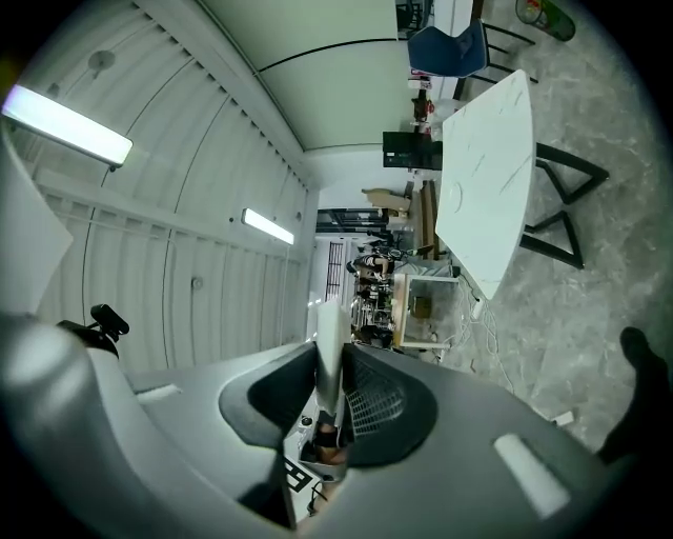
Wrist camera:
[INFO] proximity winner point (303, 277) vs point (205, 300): point (205, 300)
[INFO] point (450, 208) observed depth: 0.78 metres
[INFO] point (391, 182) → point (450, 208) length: 3.45 metres
